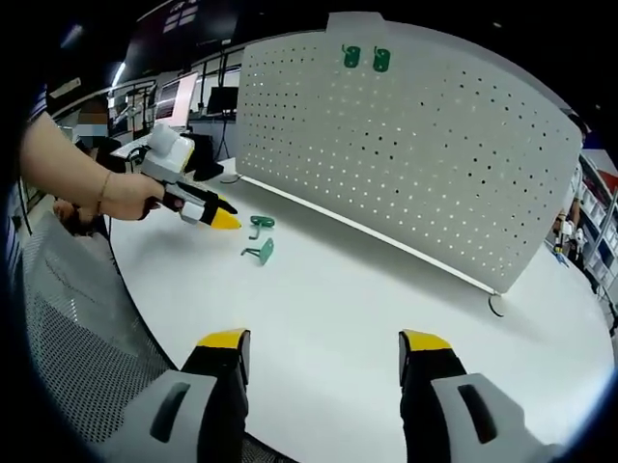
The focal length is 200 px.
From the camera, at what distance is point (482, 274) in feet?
0.947

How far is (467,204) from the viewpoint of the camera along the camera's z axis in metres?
0.261

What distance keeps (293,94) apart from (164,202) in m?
0.301

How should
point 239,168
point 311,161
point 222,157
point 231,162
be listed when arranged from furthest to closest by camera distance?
point 222,157 > point 231,162 > point 239,168 > point 311,161

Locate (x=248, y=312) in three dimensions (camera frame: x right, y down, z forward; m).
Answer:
(-0.085, 0.089, 0.219)

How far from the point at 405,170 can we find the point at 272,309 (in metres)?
0.281

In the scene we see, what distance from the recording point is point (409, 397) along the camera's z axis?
0.061m

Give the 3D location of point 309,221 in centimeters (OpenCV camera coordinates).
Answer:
(-2.2, -3.0, 39.1)

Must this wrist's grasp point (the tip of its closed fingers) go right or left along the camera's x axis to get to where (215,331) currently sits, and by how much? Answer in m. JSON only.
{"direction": "left", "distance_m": 0.129}

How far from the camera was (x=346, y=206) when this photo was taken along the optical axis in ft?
1.276

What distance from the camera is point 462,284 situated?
0.304 m

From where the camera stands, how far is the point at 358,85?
26.2 centimetres

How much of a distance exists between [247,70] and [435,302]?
24.02 inches

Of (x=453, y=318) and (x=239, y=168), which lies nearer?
(x=453, y=318)

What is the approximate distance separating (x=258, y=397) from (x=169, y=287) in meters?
0.185

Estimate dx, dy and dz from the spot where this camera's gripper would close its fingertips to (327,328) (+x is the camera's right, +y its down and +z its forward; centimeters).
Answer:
(-0.3, 5.1, 9.2)

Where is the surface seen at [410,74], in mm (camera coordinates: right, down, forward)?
(135, -243, 211)

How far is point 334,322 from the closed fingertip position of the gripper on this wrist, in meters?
0.110

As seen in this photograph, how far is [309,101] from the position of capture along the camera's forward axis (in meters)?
0.319

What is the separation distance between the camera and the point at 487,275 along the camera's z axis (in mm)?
283

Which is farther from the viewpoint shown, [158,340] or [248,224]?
[248,224]

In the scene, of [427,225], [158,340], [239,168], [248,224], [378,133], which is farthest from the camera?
[239,168]

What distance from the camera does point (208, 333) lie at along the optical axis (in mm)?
185

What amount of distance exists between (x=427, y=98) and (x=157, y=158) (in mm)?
388

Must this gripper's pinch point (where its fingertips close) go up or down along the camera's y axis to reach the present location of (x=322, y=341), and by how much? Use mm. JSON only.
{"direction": "down", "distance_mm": 61}

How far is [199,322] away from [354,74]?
1.380 ft
